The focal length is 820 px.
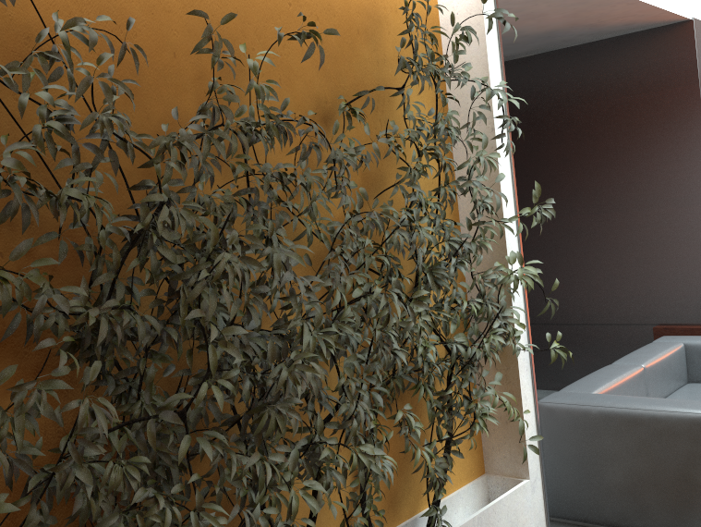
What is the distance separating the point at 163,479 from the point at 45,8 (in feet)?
4.72

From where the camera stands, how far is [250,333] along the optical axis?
2.53 meters

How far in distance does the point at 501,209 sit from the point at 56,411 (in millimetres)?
2467

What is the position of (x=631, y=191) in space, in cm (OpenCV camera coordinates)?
(232, -59, 672)

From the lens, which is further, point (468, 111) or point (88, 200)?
point (468, 111)

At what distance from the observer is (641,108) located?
21.6ft

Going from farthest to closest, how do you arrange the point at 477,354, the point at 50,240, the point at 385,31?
1. the point at 385,31
2. the point at 477,354
3. the point at 50,240

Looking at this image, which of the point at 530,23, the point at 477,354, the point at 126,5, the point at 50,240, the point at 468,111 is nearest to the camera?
the point at 50,240

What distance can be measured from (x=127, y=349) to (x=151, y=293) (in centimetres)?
19

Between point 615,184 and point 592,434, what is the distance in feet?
10.3

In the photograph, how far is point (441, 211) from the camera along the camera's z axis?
359 cm

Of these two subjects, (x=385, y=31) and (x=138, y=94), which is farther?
(x=385, y=31)

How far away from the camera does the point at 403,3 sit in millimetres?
3789

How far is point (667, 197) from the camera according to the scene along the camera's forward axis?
6535 millimetres

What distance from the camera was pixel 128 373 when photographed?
2377mm

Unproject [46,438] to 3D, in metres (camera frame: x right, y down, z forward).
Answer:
(-0.87, 0.50, 2.38)

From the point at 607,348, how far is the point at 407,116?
4199mm

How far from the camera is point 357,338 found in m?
2.96

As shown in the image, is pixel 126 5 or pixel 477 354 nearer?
pixel 126 5

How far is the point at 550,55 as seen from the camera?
703 centimetres

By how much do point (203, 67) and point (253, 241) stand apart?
745 mm

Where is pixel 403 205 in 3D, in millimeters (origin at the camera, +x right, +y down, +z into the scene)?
(240, -263, 3721)

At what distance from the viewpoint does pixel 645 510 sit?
13.4ft
